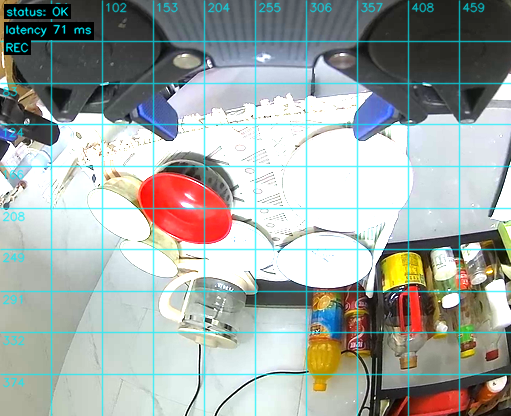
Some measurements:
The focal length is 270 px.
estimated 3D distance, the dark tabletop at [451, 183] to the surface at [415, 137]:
12.7 cm.
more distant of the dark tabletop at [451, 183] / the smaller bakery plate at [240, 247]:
The smaller bakery plate.
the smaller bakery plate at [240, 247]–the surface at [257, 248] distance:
4.2 cm.
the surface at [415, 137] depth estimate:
33.6 cm.
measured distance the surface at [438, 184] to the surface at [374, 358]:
42.6 cm.
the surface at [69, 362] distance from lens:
77.6 cm.
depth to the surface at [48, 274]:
83.9 cm.
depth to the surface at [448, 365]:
42.7 cm.
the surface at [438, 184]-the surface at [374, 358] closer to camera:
The surface at [438, 184].
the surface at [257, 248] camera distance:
58.9 cm.
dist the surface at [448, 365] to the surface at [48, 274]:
139.0 cm.
